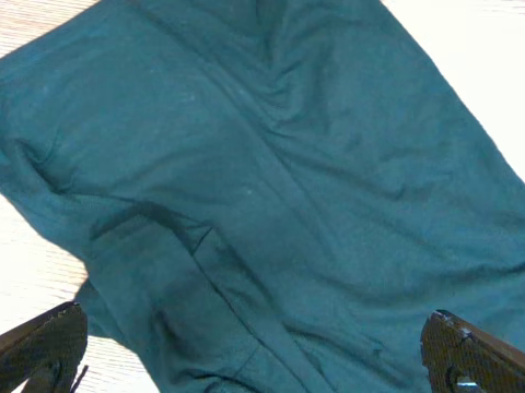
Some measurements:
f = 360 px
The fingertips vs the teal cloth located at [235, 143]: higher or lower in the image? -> lower
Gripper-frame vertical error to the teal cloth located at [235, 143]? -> down: 0.031 m
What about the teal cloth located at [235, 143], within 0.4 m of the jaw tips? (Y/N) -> Y
